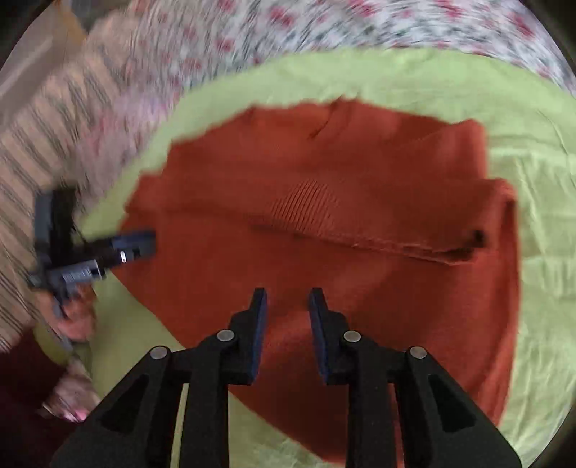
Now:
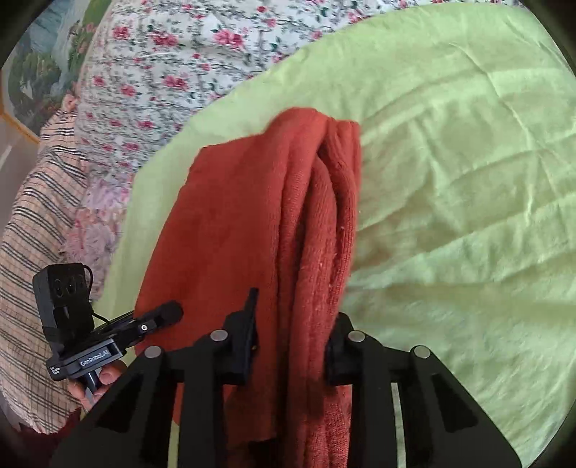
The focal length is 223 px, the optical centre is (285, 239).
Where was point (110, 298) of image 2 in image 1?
[107, 209]
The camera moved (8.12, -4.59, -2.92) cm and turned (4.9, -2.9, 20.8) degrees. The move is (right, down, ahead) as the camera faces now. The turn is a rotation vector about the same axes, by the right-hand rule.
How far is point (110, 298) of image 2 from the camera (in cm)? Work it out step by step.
In image 1: (107, 209)
Lens distortion: too large to triangulate
Estimated depth ≈ 45.9 cm
